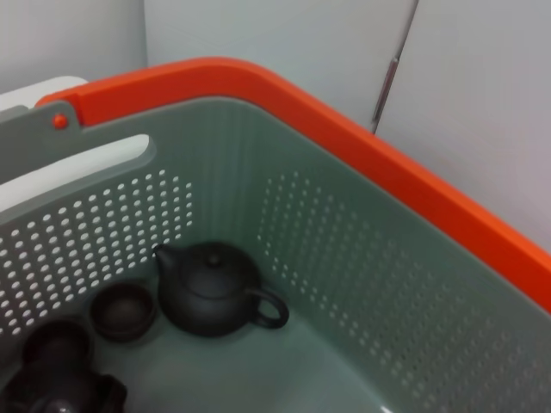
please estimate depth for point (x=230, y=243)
I'd estimate 435 millimeters.

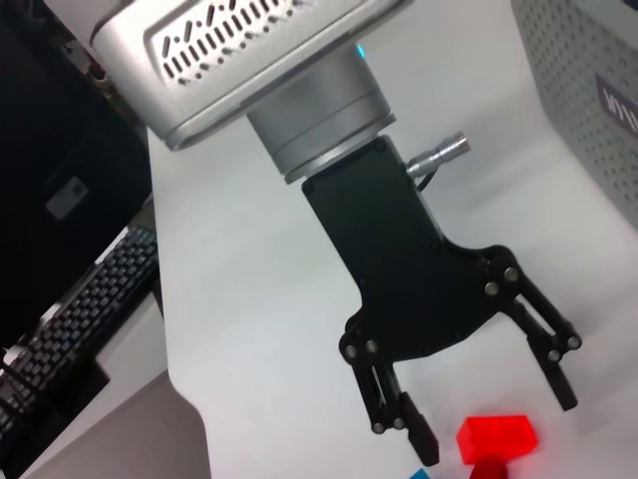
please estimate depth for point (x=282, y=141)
I'd estimate 226 millimeters.

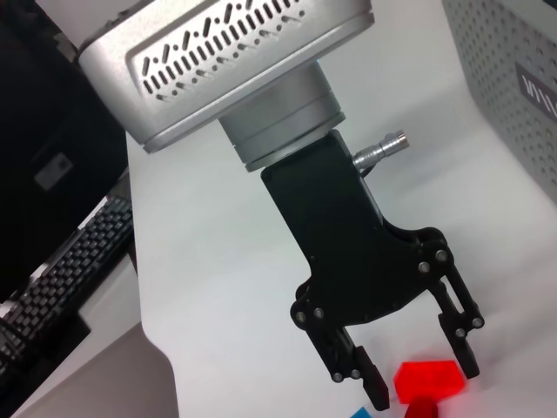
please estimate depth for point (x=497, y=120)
I'd estimate 352 millimeters.

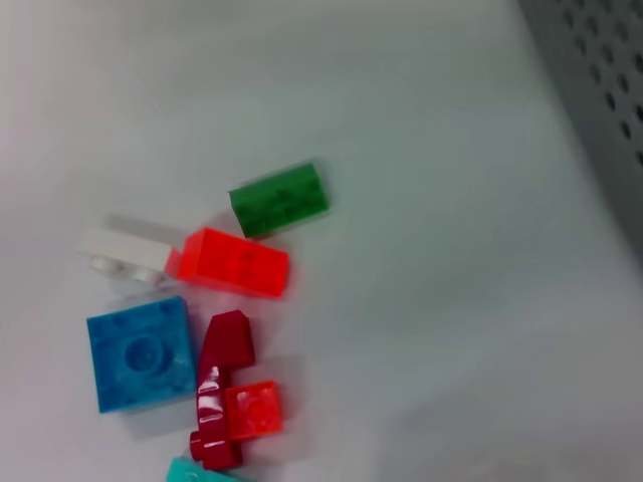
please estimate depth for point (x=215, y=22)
I'd estimate 249 millimeters.

